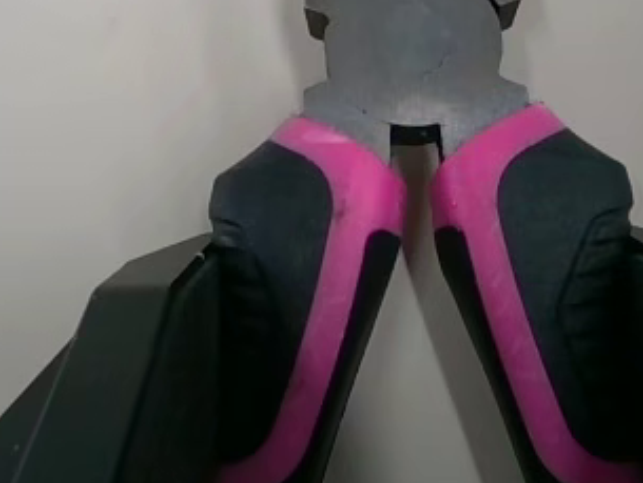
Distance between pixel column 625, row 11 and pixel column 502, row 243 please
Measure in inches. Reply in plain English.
Straight-line distance, pixel column 625, row 11 to pixel column 502, row 243: 1.9 in.
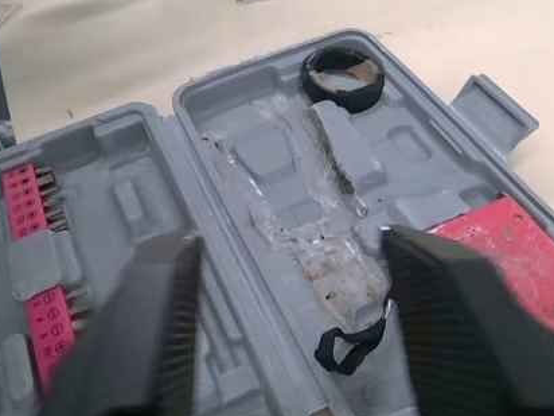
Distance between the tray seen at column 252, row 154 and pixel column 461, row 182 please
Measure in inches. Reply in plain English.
Straight-line distance, the tray seen at column 252, row 154 to pixel column 461, row 182: 3.9 in.
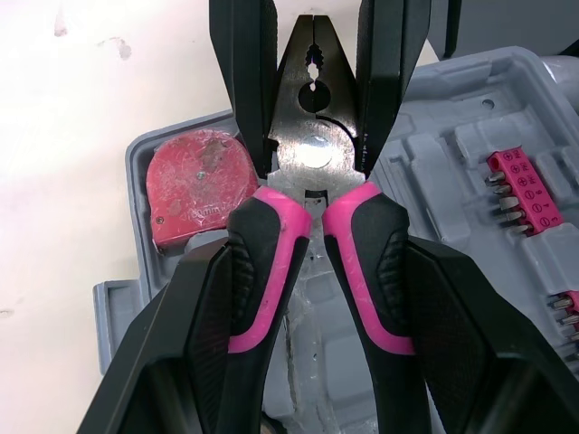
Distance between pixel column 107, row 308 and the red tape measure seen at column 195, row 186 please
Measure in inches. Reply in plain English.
Straight-line distance, pixel column 107, row 308 to the red tape measure seen at column 195, row 186: 2.8 in.
